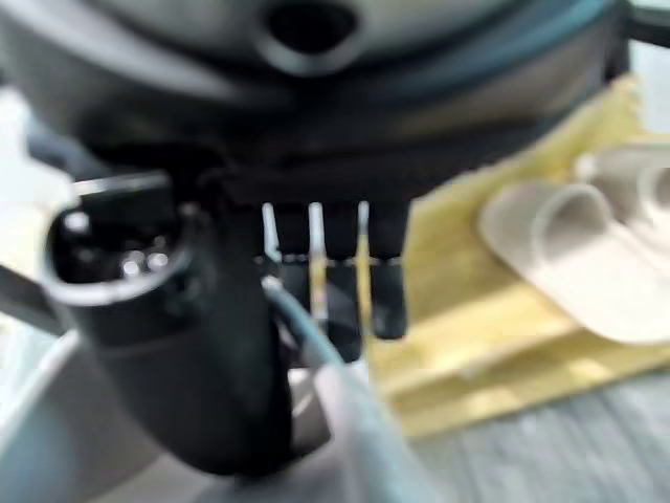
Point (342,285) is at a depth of 13.2 cm.
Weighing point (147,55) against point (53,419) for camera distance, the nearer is point (147,55).
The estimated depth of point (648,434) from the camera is 34.4 cm.
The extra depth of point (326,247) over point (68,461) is 4.9 cm.
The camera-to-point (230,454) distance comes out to 7.2 cm.
